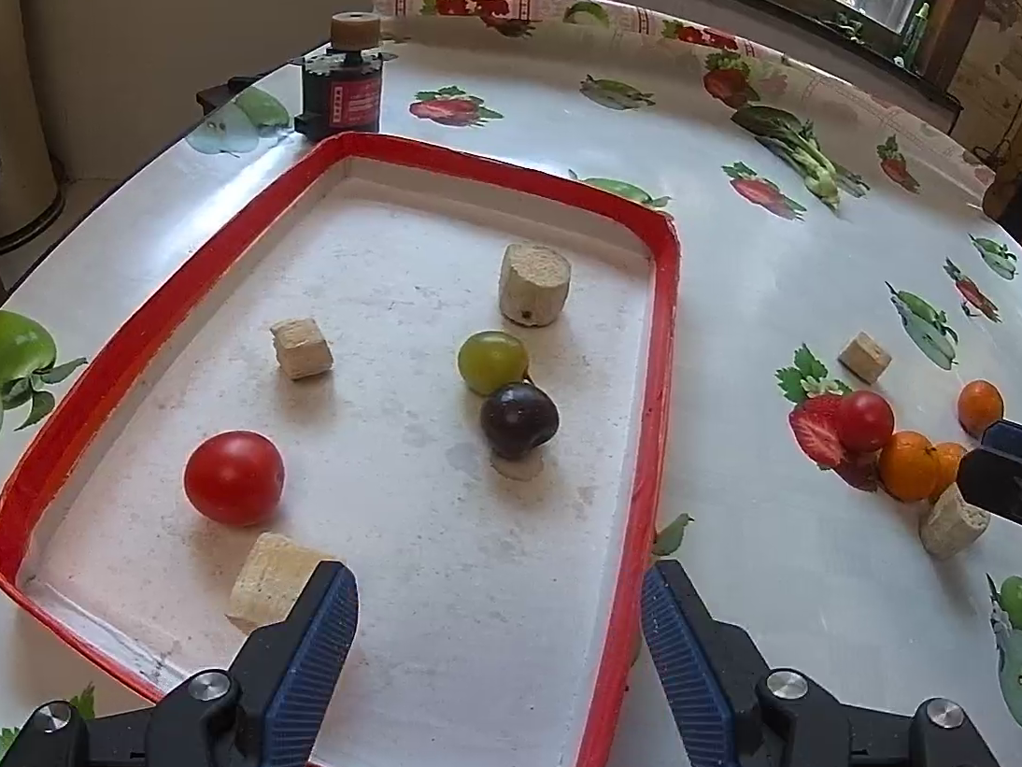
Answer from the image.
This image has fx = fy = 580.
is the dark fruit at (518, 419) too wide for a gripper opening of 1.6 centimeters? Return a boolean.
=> True
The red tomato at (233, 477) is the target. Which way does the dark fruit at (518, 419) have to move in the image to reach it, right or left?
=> Left.
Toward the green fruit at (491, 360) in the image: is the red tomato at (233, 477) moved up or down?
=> Up.
